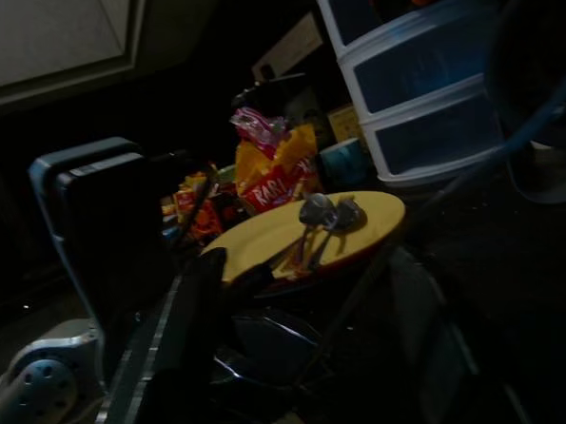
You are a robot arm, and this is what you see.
Q: What depth would a depth sensor at the camera report for the spot at pixel column 467, row 241? Answer in a sentence.
A: Along the camera's viewing axis, the spot at pixel column 467, row 241 is 33.4 centimetres out.
Q: What depth would a depth sensor at the camera report for the spot at pixel column 122, row 363? Answer in a sentence.
A: Along the camera's viewing axis, the spot at pixel column 122, row 363 is 7.0 centimetres out.
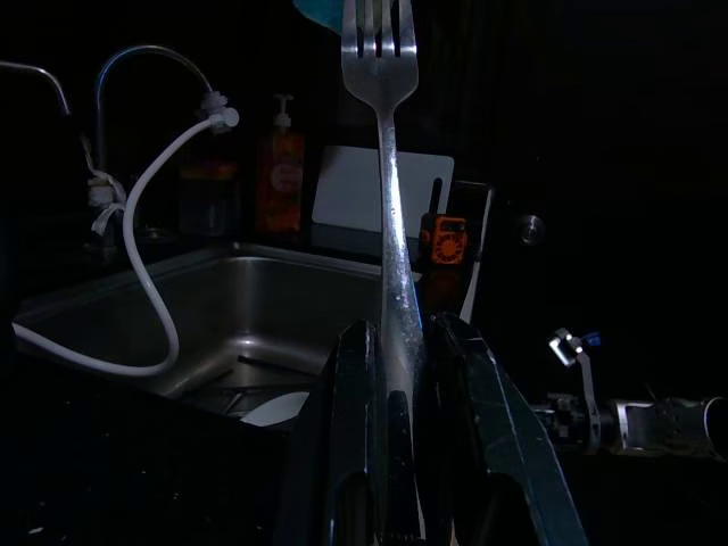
Q: What depth would a depth sensor at the camera report for the spot at pixel column 271, row 187? Answer in a sentence.
A: Along the camera's viewing axis, the spot at pixel column 271, row 187 is 91.8 centimetres out.
Q: What depth would a depth sensor at the camera report for the spot at pixel column 92, row 229? Answer in a sentence.
A: Along the camera's viewing axis, the spot at pixel column 92, row 229 is 61.0 centimetres out.
